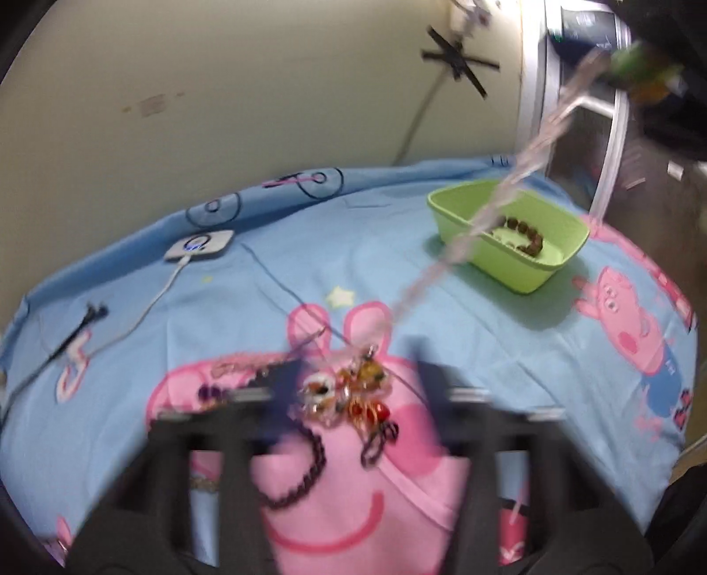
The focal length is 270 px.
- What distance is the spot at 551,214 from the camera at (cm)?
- approx. 29.7 cm
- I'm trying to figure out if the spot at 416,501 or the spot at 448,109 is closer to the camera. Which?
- the spot at 416,501
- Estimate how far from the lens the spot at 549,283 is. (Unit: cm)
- approx. 25.0 cm
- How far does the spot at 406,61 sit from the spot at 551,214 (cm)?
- approx. 32.9 cm
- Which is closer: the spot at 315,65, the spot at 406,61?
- the spot at 315,65
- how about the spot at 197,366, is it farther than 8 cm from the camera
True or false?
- true
